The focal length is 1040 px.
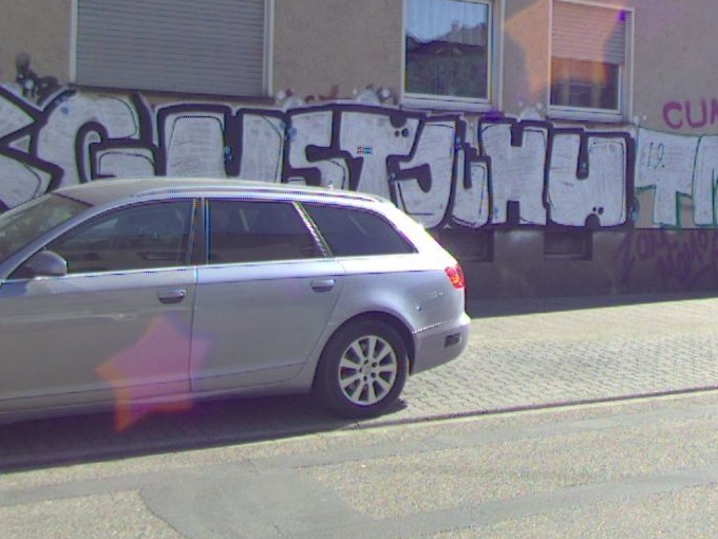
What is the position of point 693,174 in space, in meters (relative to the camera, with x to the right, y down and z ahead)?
(4.62, -1.25, 14.09)

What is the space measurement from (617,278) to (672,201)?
1.37 metres

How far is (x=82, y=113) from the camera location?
10251mm

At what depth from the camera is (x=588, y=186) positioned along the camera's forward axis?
13.2m

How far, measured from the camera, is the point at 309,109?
1127cm

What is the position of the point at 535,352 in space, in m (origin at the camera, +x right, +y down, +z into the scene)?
(1.50, 0.66, 8.80)

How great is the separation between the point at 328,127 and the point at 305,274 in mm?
5188

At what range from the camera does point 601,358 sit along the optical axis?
28.6ft

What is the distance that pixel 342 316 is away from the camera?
6.80 meters

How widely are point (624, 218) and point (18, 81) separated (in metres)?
7.76

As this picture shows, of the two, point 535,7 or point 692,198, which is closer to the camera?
point 535,7

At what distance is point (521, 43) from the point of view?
1259cm

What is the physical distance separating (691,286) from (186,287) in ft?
30.2

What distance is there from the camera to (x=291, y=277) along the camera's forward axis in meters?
6.59

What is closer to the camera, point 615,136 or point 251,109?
point 251,109

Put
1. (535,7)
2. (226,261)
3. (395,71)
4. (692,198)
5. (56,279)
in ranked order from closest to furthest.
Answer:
(56,279), (226,261), (395,71), (535,7), (692,198)

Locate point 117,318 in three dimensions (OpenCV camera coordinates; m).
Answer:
(-1.38, 0.26, 6.09)

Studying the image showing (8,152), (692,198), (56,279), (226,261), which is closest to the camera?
(56,279)

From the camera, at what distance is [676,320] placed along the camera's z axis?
10.9 meters

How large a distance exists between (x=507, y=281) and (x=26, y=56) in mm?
6131

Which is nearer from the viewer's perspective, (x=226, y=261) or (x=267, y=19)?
(x=226, y=261)

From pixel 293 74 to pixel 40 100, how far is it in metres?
2.64

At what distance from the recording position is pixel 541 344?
9295 millimetres
